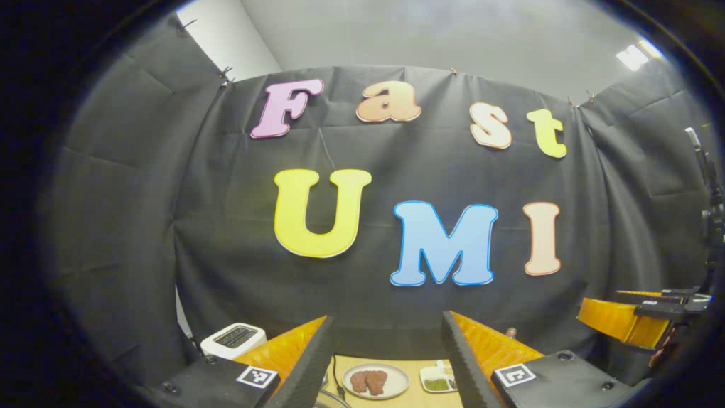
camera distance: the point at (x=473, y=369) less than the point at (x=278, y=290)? Yes
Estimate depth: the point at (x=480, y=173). 740 millimeters
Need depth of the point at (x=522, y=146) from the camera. 745 millimeters
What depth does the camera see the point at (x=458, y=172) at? 752 millimeters
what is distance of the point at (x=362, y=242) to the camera 736 millimeters
